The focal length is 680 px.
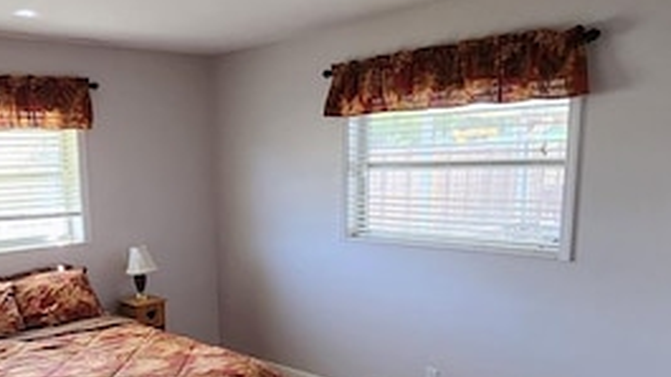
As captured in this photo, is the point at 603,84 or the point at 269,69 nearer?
the point at 603,84

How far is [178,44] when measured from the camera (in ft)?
13.7

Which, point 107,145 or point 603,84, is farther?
point 107,145

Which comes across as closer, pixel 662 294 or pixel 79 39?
pixel 662 294

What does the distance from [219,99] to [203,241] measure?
989 millimetres

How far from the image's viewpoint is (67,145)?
13.2 feet

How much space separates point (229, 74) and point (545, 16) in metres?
2.10

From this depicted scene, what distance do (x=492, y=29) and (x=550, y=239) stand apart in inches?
39.7

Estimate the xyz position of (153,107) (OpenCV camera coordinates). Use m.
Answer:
(-1.22, -0.53, 4.44)

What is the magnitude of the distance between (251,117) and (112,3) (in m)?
1.60

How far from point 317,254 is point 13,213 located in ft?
6.08

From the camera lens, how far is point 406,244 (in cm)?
384

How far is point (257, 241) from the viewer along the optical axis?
15.1 feet

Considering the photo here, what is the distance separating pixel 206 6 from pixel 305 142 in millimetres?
1250

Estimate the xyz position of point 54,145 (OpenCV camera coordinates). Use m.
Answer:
(-1.72, -0.27, 3.98)

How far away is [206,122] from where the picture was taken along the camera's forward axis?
15.6 feet

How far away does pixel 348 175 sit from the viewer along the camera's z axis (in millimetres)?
4057

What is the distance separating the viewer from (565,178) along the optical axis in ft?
10.9

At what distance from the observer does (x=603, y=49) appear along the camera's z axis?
126 inches

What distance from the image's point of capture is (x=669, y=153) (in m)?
3.07

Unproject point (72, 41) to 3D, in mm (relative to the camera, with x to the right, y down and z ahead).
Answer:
(-1567, -861, 3948)
